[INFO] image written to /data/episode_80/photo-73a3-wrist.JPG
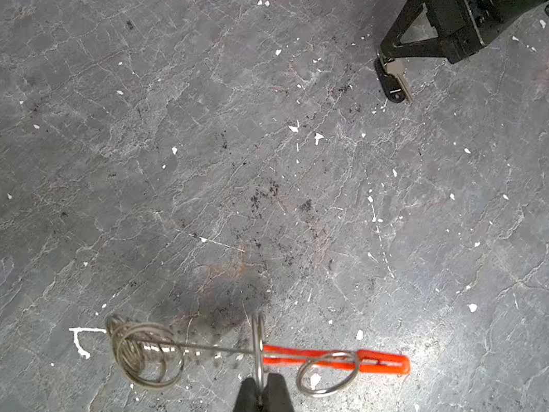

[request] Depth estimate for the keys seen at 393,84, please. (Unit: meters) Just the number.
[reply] 0.357
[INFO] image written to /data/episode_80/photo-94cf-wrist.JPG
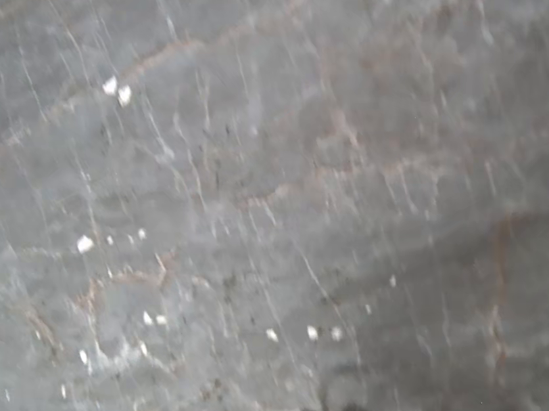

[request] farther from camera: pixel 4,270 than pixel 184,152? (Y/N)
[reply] Y
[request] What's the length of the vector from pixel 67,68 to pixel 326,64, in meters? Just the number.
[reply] 0.103
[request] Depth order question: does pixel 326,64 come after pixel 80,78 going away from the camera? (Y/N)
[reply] N
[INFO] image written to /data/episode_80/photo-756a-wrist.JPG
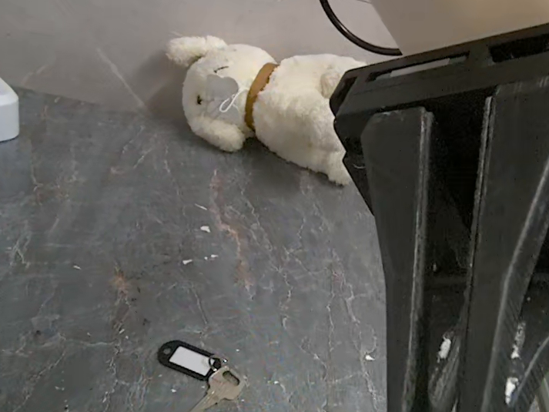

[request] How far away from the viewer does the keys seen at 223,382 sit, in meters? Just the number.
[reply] 0.414
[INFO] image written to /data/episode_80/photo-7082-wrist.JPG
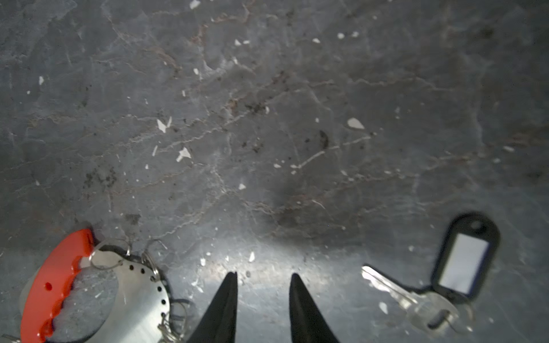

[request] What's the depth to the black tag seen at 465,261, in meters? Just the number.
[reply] 0.106
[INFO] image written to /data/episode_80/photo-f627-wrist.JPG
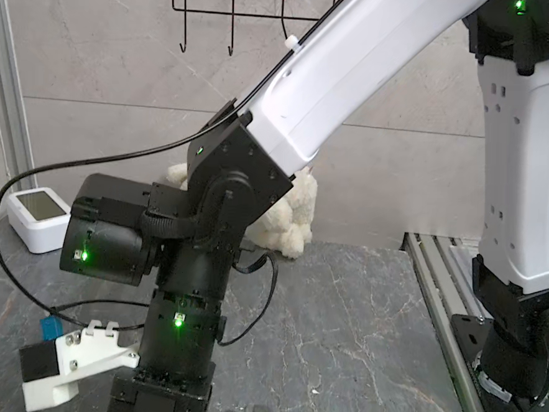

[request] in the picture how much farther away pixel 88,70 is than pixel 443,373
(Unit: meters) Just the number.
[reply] 0.215
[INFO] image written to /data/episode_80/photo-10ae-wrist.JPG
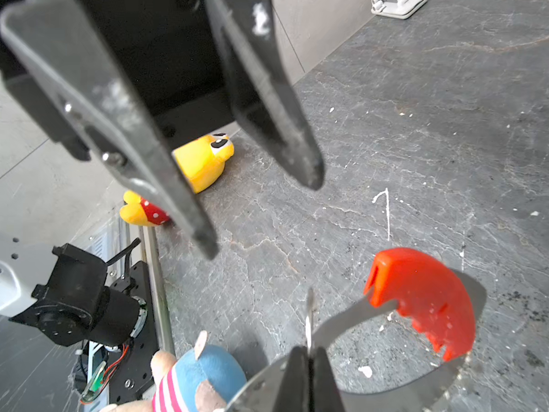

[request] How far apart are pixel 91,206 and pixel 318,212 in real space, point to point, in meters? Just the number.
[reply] 0.533
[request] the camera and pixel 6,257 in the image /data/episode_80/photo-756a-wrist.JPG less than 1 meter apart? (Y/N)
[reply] Y
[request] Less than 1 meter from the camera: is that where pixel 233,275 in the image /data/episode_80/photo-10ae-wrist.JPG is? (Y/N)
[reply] Y
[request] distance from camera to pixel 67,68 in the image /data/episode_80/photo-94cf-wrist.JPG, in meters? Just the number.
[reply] 0.186
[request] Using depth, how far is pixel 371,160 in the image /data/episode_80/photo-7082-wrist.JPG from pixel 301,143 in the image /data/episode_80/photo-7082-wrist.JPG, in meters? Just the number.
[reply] 0.041
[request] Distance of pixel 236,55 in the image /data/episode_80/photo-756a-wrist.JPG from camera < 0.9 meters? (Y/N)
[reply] Y
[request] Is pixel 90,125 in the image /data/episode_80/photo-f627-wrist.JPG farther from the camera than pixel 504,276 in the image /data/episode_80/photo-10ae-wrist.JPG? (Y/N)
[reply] Y
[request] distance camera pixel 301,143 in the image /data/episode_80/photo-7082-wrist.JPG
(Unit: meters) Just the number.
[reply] 0.118
